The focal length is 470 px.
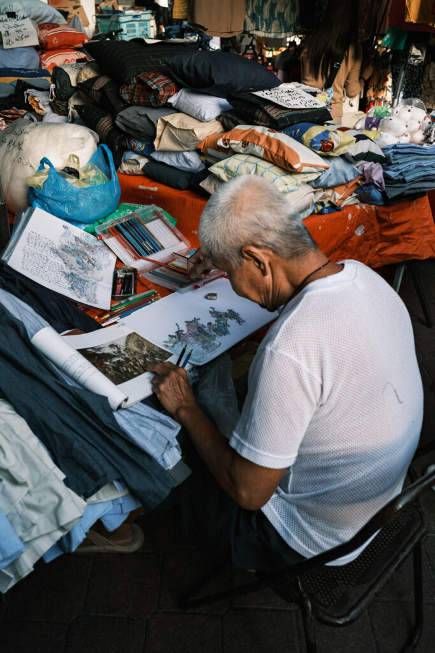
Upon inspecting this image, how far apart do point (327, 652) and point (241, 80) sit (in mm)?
2697

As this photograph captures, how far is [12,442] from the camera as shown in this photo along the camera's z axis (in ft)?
3.66

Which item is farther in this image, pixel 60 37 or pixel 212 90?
pixel 60 37

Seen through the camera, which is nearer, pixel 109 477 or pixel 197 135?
pixel 109 477

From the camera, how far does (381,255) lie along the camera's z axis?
305 cm

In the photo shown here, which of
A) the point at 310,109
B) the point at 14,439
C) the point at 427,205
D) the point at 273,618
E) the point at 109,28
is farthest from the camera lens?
the point at 109,28

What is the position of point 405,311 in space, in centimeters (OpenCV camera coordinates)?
(49, -4, 123)

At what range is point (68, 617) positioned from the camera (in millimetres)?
1621

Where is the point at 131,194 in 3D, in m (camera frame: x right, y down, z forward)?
(-0.55, -0.83, 2.97)

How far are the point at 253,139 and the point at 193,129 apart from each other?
0.42 meters

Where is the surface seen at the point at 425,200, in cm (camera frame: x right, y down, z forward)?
(135, -82, 304)

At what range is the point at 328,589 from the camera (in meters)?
1.19

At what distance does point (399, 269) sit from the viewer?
3252mm

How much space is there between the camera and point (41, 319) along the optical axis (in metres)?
1.49

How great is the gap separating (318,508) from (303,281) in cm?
58

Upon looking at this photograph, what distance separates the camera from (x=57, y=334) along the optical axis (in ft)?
4.53

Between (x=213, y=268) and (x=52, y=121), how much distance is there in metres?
2.35

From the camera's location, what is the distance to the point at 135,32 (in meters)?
7.62

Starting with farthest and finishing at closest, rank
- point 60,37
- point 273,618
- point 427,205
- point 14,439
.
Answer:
point 60,37, point 427,205, point 273,618, point 14,439

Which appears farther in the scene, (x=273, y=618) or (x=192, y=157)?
(x=192, y=157)

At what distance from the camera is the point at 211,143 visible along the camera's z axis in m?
2.55

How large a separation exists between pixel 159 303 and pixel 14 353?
68cm

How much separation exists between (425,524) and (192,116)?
2.34 meters
